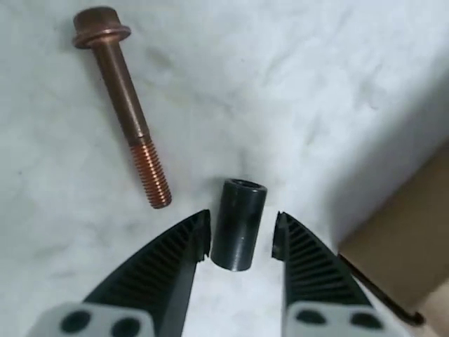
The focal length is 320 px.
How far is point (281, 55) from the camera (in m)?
0.12
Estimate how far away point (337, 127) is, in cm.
12.9
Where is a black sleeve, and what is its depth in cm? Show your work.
Position in the image: (238, 210)
Edges: (217, 221), (258, 230)
Span in pixels = sqrt((258 - 217)^2 + (230 - 221)^2) = 42 px
Physical span ≈ 1.6 cm
Distance from the camera = focal length * physical span / span in pixels = 320 * 1.6 / 42 = 12.2 cm
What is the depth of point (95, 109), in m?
0.12
